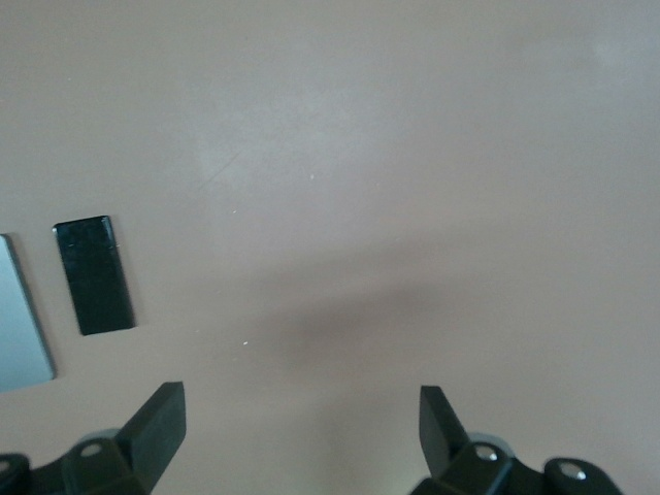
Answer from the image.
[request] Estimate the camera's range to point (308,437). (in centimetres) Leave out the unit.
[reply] 59.3
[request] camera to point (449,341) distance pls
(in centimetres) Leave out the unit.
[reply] 58.1
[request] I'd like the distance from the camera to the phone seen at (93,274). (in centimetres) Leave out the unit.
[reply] 53.5
